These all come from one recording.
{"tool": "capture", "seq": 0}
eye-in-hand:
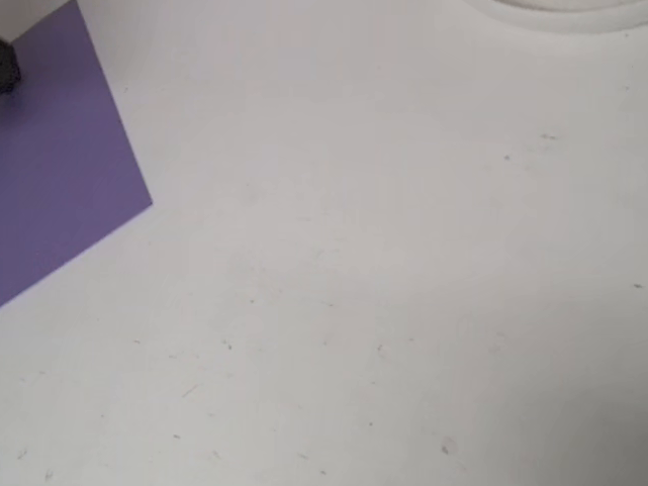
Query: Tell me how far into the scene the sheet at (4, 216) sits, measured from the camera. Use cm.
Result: 26.5 centimeters
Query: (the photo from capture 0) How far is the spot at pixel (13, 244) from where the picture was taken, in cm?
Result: 25.7 centimeters
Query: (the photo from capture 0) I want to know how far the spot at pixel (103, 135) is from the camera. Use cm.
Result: 26.6 centimeters
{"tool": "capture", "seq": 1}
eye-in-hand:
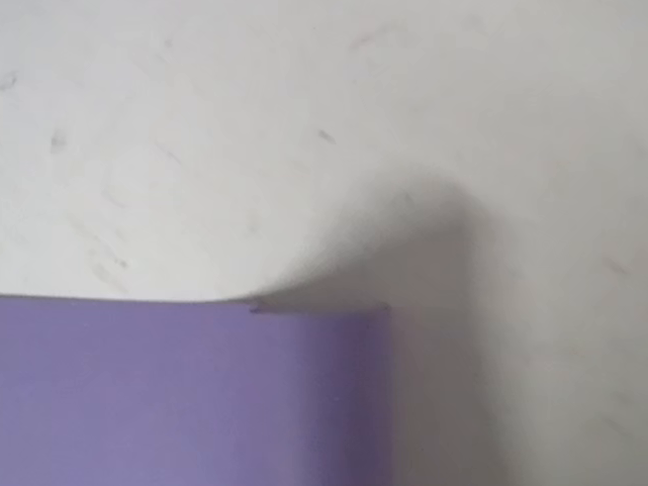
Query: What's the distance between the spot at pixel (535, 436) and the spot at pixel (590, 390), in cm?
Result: 0.9 centimeters
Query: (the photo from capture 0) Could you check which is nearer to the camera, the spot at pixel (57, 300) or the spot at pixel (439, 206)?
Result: the spot at pixel (439, 206)
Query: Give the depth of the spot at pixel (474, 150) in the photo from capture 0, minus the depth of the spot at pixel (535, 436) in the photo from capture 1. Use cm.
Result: 12.7 centimeters
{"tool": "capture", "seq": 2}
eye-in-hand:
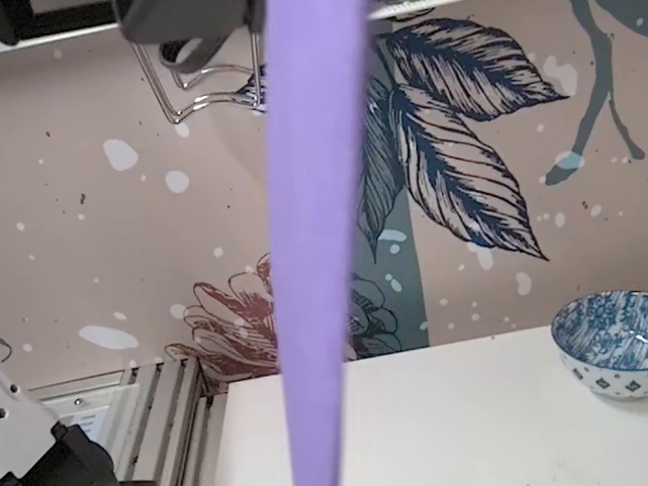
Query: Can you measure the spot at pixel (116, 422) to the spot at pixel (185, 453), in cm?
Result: 9.5 centimeters
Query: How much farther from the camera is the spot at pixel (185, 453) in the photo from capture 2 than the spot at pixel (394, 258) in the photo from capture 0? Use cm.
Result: 45.4 centimeters
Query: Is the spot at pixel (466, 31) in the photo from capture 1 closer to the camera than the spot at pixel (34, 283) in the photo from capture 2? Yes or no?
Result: yes
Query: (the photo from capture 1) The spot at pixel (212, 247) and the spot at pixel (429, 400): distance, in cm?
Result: 3.7 centimeters
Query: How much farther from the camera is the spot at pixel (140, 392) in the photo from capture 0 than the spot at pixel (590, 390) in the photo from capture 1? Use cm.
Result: 12.9 centimeters
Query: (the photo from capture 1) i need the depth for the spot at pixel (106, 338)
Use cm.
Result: 10.3 centimeters
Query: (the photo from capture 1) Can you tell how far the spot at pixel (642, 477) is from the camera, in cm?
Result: 8.2 centimeters
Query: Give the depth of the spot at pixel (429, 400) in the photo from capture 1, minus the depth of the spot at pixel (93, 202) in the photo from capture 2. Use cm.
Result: -63.1 centimeters
